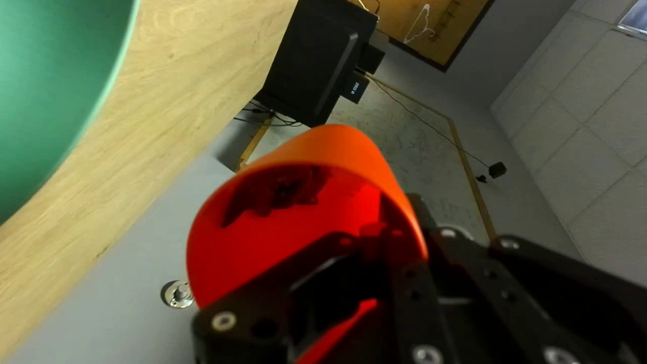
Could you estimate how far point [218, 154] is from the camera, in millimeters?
1001 mm from the camera.
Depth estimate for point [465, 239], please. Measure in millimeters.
It's roughly 125 mm from the lens.
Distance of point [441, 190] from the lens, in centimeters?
Maybe 162.9 cm.
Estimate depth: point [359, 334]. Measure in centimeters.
Somewhere near 8.6 cm.
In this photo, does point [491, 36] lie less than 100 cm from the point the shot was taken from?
no
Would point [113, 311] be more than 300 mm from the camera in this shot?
yes
